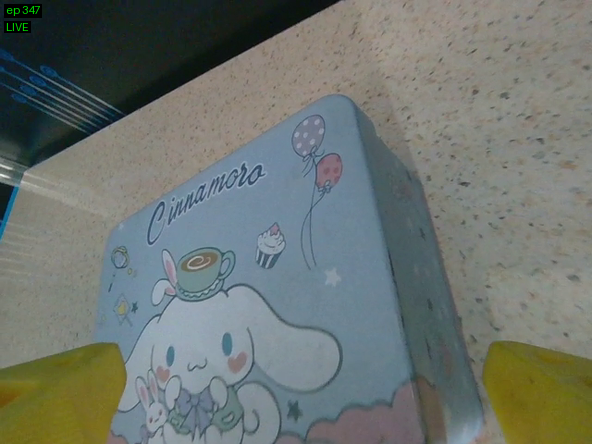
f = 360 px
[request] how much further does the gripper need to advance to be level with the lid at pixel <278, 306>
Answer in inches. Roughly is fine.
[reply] 1 inch
